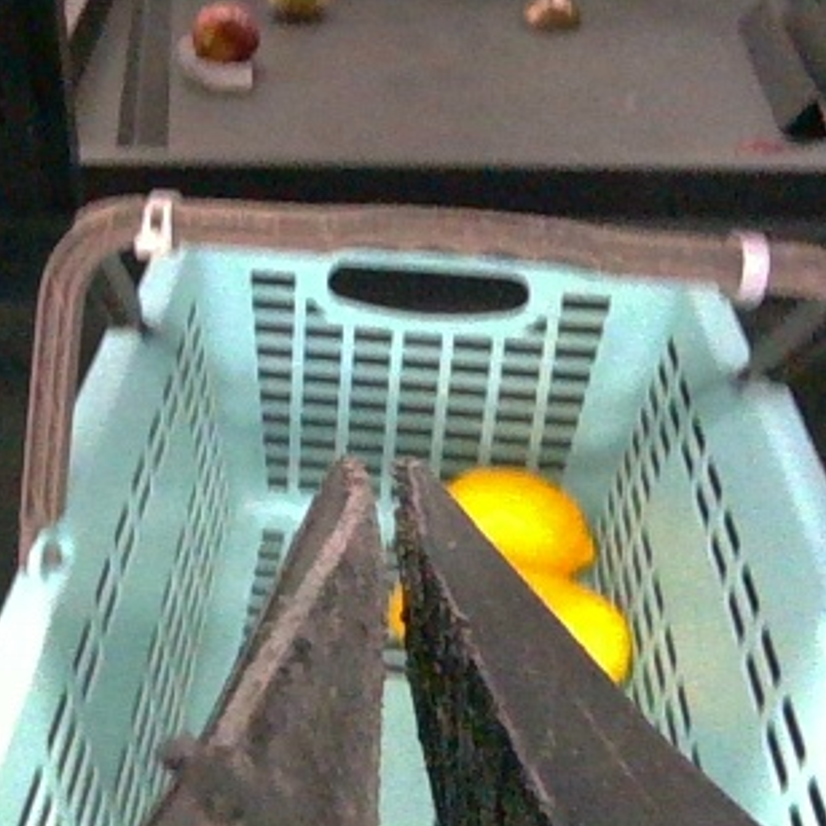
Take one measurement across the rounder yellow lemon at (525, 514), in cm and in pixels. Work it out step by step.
Actual size ≈ 7.8 cm
Edge pixels: (477, 466), (580, 569)
Size in the image = √((580 − 477)² + (569 − 466)²) = 146 px
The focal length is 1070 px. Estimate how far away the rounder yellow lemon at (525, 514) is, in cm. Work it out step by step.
Depth = focal length × actual size ÷ size in the image = 1070 × 7.8 ÷ 146 = 57.2 cm
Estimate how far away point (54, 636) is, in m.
0.37
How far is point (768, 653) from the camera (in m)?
0.39
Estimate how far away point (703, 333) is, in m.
0.50
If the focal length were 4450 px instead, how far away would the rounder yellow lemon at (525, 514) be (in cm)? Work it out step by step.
Depth = focal length × actual size ÷ size in the image = 4450 × 7.8 ÷ 146 = 237.7 cm
